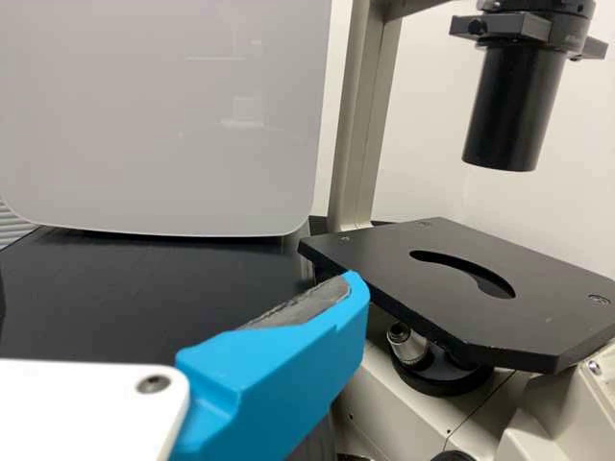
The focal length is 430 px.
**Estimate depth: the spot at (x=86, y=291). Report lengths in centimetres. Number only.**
40.1

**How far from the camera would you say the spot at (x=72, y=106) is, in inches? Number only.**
17.3

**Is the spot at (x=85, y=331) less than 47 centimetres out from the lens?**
Yes

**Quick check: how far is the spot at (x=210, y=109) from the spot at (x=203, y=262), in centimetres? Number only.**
16.2

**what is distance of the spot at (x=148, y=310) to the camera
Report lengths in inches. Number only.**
14.9

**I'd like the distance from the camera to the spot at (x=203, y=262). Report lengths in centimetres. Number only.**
47.0

